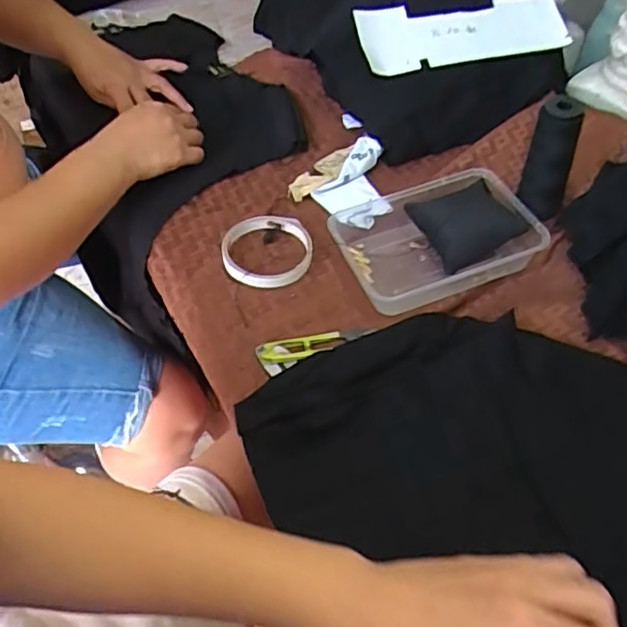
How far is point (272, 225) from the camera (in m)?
0.567
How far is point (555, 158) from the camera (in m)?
0.535
